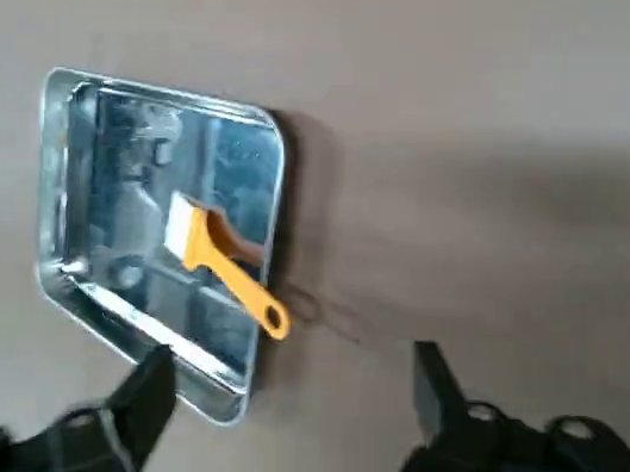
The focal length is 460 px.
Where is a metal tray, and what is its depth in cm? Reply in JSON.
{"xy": [124, 143], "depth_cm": 36.8}
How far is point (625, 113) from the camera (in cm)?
18.2
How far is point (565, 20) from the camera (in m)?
0.192
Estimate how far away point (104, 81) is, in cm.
36.4
